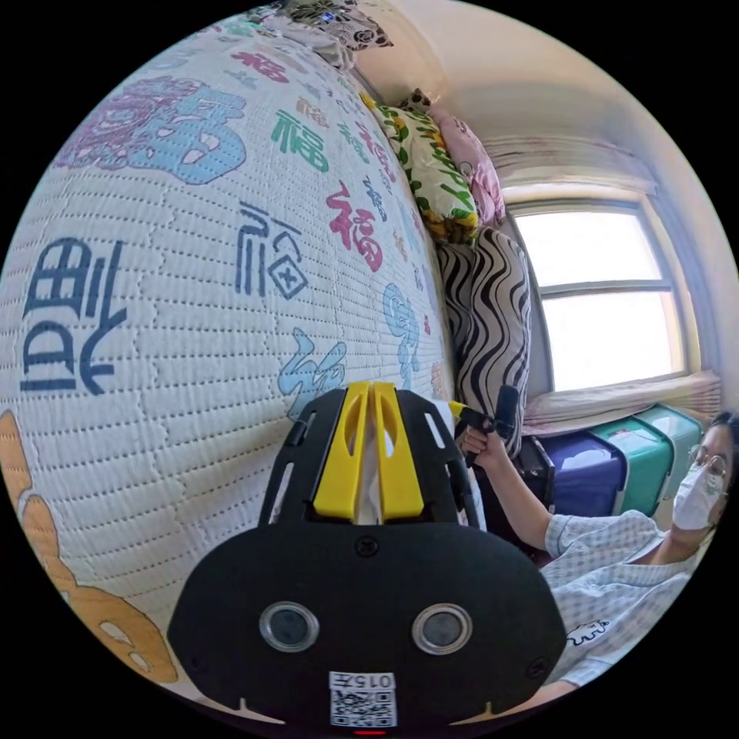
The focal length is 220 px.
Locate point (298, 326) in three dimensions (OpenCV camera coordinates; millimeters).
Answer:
(-51, -35, 142)

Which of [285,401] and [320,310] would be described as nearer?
[285,401]

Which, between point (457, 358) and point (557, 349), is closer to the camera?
point (457, 358)

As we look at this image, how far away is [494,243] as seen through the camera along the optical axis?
731mm

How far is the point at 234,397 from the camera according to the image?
9.8 centimetres

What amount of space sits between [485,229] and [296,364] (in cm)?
108.0

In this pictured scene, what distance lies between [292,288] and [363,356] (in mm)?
100

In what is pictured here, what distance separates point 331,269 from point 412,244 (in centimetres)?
39.6

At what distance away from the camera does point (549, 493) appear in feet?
1.678

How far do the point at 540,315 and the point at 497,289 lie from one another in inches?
22.82

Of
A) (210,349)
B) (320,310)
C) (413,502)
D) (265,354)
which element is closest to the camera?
(413,502)

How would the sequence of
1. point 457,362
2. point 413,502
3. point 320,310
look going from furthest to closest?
point 457,362 > point 320,310 > point 413,502

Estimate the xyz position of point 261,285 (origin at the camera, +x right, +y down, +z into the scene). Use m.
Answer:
(-0.068, -0.056, 0.115)

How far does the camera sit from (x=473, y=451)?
0.418 meters

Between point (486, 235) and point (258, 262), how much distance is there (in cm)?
102.0

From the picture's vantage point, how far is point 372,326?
0.771ft

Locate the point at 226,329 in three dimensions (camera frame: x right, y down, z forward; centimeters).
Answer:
(-7.6, -2.5, 9.6)

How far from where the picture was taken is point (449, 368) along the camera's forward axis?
0.681 metres

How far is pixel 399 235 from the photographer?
0.373m

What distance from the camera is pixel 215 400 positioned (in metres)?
0.089

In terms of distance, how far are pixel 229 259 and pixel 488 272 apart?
2.938ft

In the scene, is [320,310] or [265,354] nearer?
[265,354]

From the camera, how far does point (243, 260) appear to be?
0.103 meters
